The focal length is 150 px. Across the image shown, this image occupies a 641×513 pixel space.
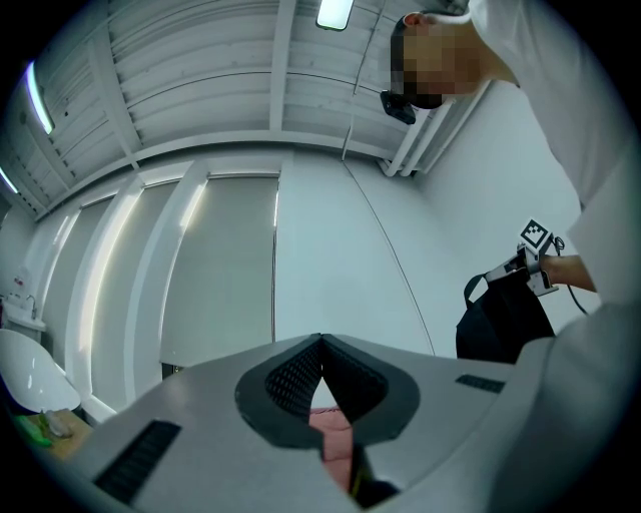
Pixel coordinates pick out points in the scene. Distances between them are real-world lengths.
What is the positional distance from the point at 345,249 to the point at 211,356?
38.96 inches

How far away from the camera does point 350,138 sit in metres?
1.271

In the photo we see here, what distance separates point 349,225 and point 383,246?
0.268 meters

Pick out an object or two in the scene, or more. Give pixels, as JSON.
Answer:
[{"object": "backpack", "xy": [501, 319]}]

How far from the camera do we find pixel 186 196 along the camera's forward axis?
0.983 m

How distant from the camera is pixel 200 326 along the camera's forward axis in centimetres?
70.5

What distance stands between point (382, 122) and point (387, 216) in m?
1.120

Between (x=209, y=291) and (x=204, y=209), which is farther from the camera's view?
(x=204, y=209)

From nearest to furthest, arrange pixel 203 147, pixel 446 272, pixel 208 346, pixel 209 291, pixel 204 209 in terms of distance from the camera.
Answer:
pixel 208 346
pixel 209 291
pixel 446 272
pixel 204 209
pixel 203 147

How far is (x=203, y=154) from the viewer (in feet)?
3.780

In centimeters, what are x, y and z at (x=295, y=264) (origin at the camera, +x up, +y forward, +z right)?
(-3.9, 80.0, -12.8)

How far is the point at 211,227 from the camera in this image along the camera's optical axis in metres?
1.016

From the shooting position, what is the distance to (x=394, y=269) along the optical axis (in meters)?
0.894

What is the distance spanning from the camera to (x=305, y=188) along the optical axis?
1102mm

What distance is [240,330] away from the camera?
74.6 centimetres

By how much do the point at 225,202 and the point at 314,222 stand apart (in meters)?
0.847

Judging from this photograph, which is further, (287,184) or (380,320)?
(287,184)

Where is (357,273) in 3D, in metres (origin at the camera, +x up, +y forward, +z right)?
(-0.092, 0.838, 0.210)
